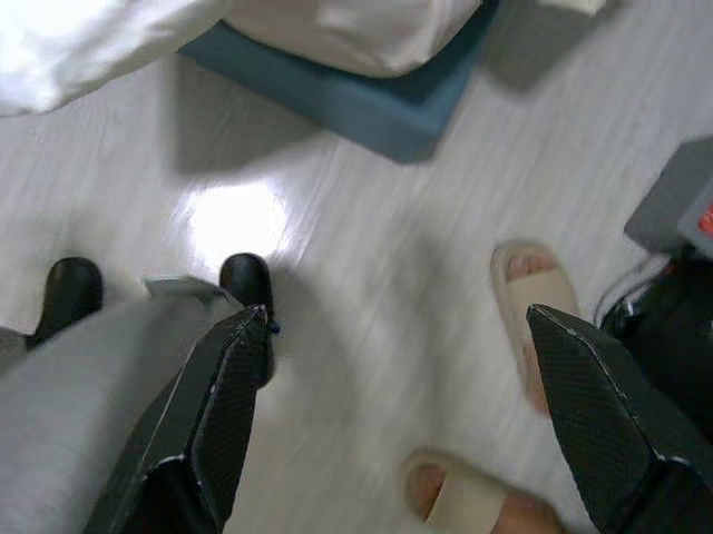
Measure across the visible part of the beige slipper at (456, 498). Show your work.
Physical span ≈ 14.7 cm
Edge pixels: (402, 475), (499, 516)
Apparent span = sqrt((499 - 402)^2 + (516 - 475)^2) = 105 px
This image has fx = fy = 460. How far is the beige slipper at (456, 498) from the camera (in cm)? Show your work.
Distance from the camera = focal length * physical span / apparent span = 460 * 14.7 / 105 = 64.4 cm
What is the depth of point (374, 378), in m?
0.710
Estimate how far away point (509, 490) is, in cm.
70.6
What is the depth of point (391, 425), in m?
0.721
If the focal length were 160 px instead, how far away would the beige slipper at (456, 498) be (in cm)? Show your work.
Distance from the camera = focal length * physical span / apparent span = 160 * 14.7 / 105 = 22.4 cm
